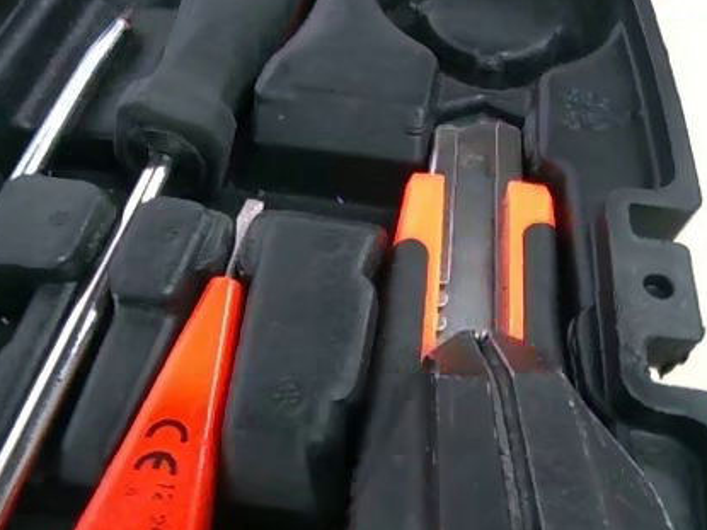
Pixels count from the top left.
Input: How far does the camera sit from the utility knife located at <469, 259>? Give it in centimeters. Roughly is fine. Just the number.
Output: 11
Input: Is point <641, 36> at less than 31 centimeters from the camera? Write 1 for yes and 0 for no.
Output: 1
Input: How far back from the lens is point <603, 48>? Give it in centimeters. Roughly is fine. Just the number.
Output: 15
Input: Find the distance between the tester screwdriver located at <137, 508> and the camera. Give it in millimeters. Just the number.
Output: 86
